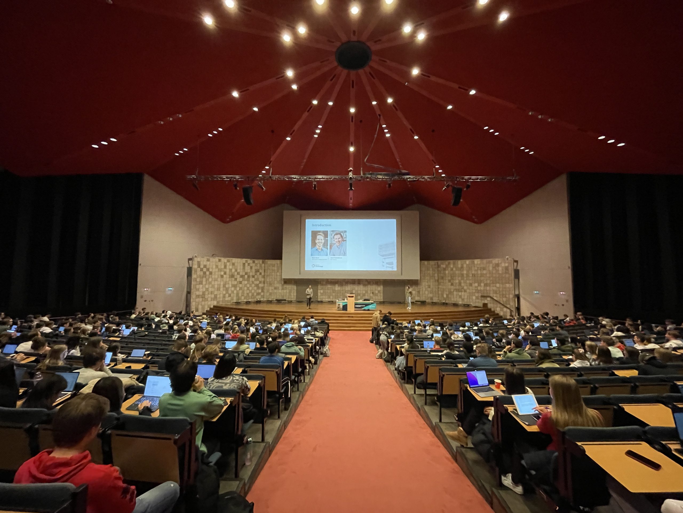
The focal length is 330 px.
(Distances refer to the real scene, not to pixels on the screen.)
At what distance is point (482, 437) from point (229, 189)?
16079mm

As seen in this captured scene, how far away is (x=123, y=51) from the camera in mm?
6871

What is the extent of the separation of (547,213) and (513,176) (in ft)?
10.7

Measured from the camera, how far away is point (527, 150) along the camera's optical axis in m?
12.5

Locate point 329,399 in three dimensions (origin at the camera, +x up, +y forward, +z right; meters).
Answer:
(-2.52, 5.88, -0.21)

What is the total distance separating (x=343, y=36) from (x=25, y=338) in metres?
9.14

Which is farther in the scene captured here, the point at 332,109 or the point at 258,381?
the point at 332,109

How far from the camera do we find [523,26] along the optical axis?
6.60 meters

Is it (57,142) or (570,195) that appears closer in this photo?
(57,142)

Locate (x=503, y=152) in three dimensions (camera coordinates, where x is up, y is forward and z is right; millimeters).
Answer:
(4006, 12859, 6244)

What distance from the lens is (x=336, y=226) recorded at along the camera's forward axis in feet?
67.2

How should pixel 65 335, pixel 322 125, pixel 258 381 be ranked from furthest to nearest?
pixel 322 125 > pixel 65 335 > pixel 258 381

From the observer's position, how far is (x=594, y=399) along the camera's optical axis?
119 inches

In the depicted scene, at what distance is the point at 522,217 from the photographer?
1639cm

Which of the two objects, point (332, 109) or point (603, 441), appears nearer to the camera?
point (603, 441)

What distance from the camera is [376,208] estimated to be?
2244 centimetres

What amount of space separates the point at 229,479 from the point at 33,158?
1260cm

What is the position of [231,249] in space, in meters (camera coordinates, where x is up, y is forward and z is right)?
(0.42, 20.53, -6.79)

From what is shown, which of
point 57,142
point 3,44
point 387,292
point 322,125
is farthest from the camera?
point 387,292

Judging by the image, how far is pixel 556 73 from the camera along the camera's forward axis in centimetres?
741

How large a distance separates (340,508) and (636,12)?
8.54m

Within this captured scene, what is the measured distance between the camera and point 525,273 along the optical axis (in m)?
16.2

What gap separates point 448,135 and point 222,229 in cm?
1364
